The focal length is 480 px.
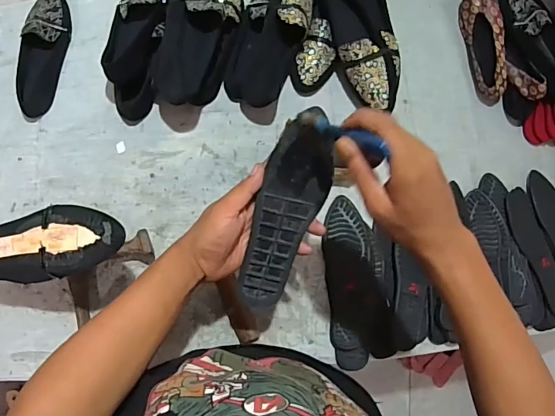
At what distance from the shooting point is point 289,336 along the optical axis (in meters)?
0.72

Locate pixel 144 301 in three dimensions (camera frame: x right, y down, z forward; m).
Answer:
(-0.128, 0.090, 0.441)

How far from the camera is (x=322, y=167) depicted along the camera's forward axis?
0.52 meters

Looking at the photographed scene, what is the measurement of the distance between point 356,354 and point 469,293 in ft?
1.20

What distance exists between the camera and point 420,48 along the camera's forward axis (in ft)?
2.76

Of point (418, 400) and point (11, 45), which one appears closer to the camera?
point (11, 45)

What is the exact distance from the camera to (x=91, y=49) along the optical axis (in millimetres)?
729

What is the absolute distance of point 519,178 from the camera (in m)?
0.82

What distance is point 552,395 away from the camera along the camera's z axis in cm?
34.8

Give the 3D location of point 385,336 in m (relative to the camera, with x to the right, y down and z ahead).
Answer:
(0.173, 0.198, 0.718)

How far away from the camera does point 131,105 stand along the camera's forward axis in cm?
69.8

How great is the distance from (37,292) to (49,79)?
351mm

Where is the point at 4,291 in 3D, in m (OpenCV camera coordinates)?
(-0.425, 0.125, 0.648)

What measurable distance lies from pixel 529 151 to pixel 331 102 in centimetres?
41.0

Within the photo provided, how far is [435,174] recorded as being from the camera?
380mm

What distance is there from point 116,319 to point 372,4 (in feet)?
2.23

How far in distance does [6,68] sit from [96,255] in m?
0.44

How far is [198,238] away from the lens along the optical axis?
475 millimetres

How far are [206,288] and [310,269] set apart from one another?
0.542 feet
